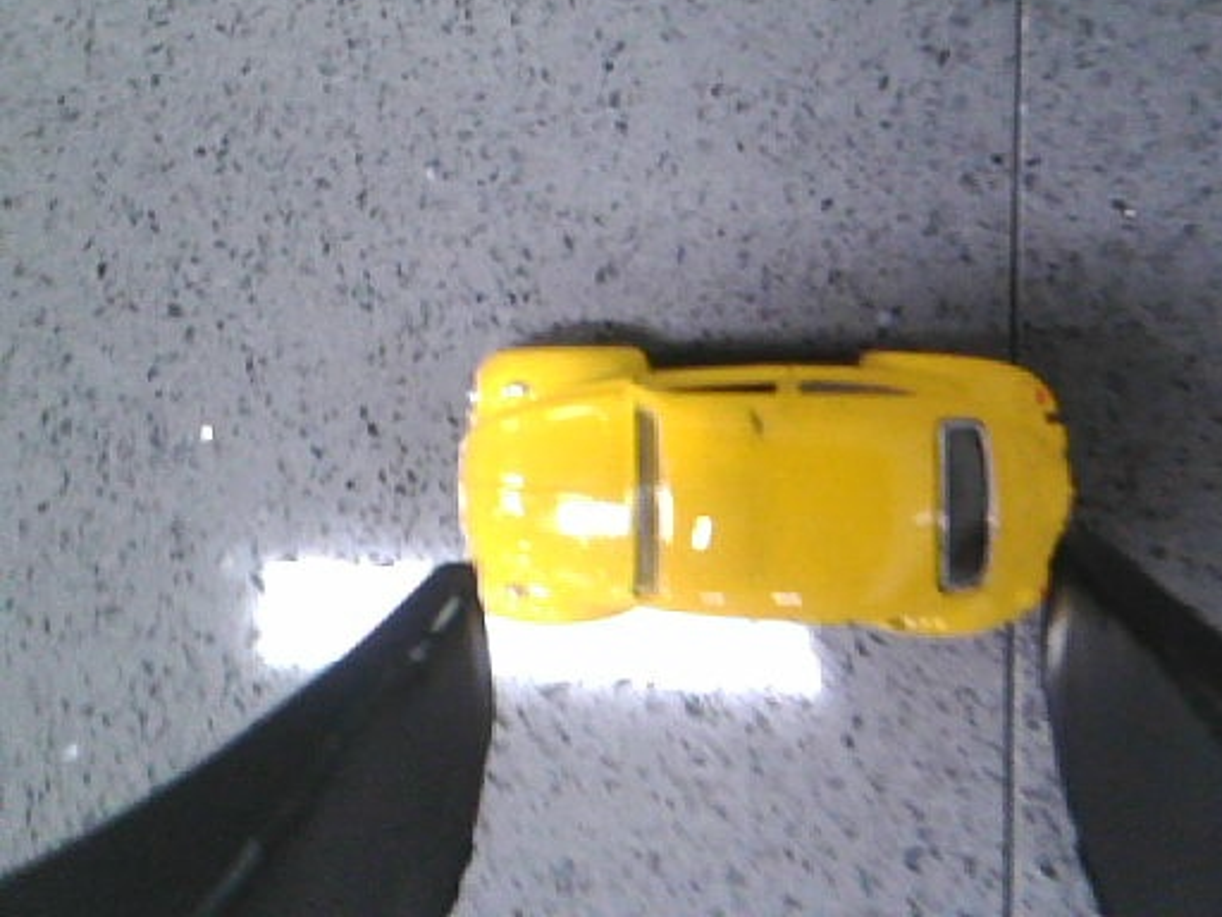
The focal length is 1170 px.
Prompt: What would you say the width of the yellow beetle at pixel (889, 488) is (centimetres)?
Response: 3.9 centimetres

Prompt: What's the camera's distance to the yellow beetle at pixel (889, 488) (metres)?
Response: 0.179 metres

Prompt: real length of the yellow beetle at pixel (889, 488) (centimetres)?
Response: 10.1 centimetres

